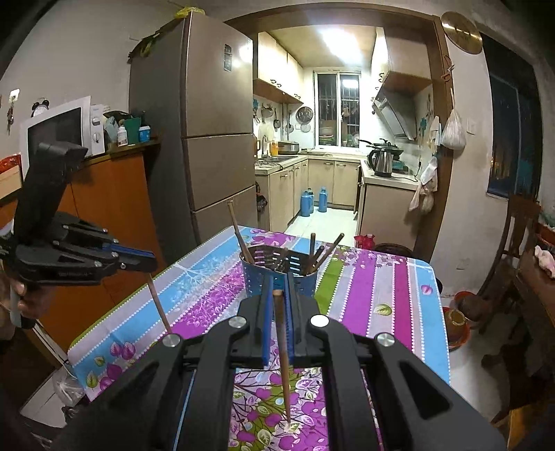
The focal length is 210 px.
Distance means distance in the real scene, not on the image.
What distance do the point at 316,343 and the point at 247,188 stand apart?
4.367ft

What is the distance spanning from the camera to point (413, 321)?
388 mm

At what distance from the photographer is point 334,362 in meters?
0.06

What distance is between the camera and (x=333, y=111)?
3.11 metres

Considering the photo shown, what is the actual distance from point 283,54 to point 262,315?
2978 mm

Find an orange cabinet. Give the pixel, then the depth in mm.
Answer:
(111,215), 758 mm

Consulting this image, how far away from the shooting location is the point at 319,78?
289.9 centimetres

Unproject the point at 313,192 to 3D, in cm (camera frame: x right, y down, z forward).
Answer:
(53.5, -58.1, 324.0)

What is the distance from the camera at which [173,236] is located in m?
1.12

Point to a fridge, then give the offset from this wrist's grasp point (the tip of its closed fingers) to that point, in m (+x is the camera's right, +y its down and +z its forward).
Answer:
[215,138], offset (-0.324, -0.499, 0.857)

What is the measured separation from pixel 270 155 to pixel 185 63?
228.6 cm

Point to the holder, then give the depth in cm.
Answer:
(257, 277), 39.1 cm

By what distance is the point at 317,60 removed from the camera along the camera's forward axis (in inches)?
97.28

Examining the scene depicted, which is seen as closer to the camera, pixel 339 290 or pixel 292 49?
pixel 339 290

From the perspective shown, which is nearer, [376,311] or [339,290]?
[376,311]

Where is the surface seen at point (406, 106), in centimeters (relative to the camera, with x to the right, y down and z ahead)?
(130.9, -126.9, 163.0)

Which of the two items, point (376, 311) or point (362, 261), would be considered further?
point (362, 261)

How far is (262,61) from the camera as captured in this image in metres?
1.61

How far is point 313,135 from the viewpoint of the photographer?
3.29 meters

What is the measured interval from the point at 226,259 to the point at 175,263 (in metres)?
0.17
